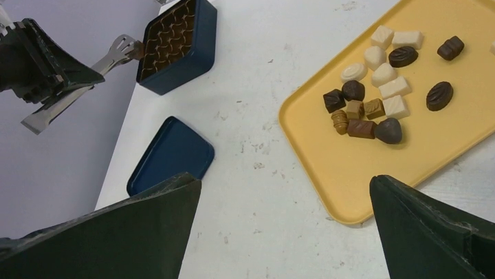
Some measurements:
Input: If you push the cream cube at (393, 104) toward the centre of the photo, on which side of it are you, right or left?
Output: right
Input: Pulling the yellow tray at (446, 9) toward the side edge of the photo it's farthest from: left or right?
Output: left
